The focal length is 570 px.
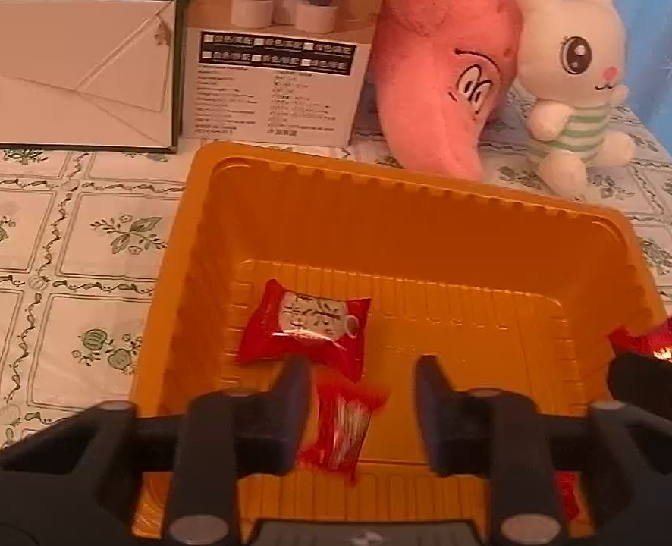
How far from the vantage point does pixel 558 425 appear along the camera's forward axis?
9.3 centimetres

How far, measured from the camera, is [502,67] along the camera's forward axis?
416 millimetres

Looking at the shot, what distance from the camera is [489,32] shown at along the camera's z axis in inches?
15.65

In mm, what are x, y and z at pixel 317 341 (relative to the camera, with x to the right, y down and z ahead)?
(-9, 34, 283)

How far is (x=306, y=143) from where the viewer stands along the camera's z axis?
17.19 inches

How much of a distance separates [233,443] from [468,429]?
0.042 meters

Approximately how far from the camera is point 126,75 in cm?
34.7

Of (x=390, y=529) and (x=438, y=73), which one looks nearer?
(x=390, y=529)

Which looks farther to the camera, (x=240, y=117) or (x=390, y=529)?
(x=240, y=117)

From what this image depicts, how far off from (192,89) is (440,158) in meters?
0.186

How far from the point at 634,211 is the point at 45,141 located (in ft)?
1.632

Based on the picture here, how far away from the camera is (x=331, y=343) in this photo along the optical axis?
28.2 cm

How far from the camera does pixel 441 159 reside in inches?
15.03

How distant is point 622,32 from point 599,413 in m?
0.420

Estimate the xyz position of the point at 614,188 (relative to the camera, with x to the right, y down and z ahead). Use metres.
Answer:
(0.261, -0.076, 0.481)

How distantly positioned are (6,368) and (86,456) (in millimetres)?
235

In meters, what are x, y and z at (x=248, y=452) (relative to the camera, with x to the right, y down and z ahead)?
(-0.015, 0.031, 0.093)

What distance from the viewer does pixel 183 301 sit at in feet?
0.802

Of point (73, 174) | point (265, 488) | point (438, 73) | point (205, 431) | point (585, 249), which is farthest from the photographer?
point (438, 73)

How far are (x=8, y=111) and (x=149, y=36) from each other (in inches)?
4.92

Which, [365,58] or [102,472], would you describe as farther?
[365,58]

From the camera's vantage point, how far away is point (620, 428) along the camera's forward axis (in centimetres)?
8.3

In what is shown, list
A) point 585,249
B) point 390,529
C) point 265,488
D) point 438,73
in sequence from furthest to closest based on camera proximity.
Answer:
1. point 438,73
2. point 585,249
3. point 265,488
4. point 390,529
